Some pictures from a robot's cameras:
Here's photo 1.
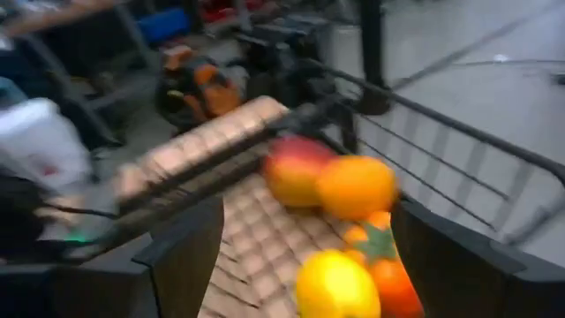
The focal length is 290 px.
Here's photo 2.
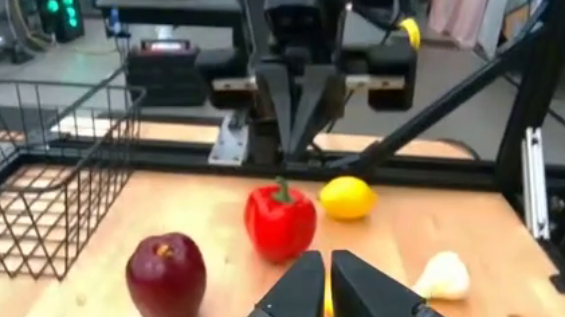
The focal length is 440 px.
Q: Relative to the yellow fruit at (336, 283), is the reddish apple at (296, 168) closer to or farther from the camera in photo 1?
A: farther
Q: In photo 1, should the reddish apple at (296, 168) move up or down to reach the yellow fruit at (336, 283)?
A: down
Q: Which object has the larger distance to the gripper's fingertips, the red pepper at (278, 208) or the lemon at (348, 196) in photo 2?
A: the lemon
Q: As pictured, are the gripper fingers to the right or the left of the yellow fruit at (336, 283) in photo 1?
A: left
